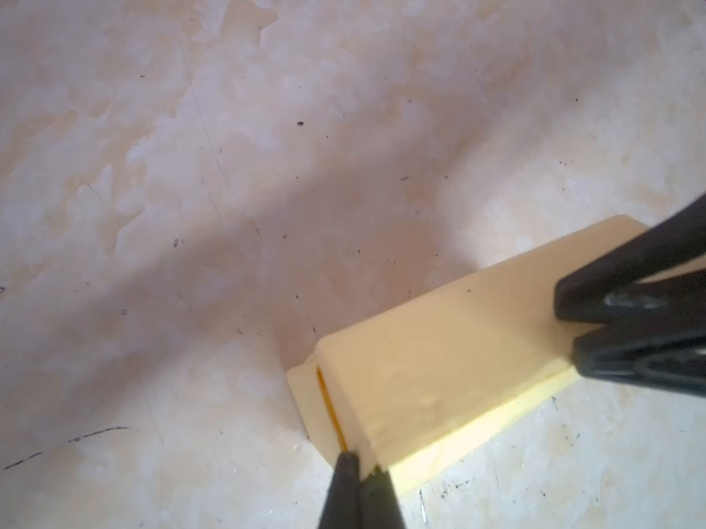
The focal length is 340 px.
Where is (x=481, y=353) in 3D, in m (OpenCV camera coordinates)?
(0.037, 0.024, 0.096)

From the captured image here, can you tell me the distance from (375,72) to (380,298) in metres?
0.15

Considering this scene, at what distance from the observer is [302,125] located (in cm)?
22.7

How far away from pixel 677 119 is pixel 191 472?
1.680 ft

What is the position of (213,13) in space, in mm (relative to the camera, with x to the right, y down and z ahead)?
(-87, -148, 224)

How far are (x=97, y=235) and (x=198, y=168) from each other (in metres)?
0.06

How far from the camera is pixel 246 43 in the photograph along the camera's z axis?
0.744ft

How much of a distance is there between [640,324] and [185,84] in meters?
0.24

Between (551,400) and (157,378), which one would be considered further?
(551,400)

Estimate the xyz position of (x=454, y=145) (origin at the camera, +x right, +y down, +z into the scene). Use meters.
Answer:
(0.077, -0.083, 0.260)

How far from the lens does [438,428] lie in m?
0.08

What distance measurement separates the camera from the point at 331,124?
233mm

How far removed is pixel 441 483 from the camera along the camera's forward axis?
20.6 centimetres

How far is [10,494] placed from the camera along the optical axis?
15.0cm

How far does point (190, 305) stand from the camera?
0.19 m

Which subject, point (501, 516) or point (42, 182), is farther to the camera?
point (501, 516)

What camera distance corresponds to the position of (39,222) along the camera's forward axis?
17.4 cm

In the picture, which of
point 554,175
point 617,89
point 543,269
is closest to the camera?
point 543,269

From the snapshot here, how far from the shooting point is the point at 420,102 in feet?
0.85

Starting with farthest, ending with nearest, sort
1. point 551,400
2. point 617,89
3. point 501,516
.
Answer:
point 617,89
point 551,400
point 501,516

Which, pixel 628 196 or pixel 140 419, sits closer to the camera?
pixel 140 419

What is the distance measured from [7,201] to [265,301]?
0.13 m

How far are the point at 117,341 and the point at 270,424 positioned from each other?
0.09m
